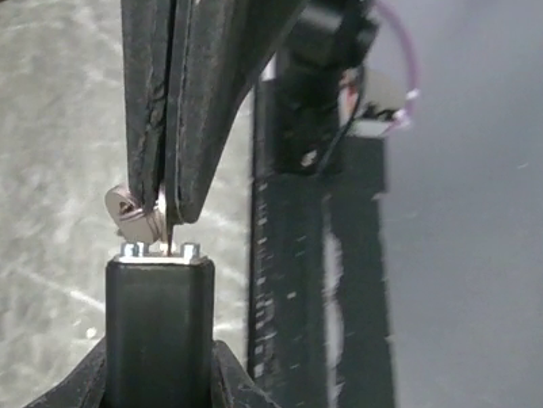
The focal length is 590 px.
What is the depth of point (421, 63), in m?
0.636
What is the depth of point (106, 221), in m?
0.553
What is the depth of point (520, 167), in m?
0.584
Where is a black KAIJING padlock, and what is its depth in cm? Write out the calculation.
Pixel: (160, 285)
Endpoints: (107, 342), (211, 344)
Apparent span = sqrt((211 - 107)^2 + (344 - 342)^2) = 104 px
Physical span: about 1.8 cm
Depth = focal length * physical span / apparent span = 590 * 1.8 / 104 = 10.2 cm
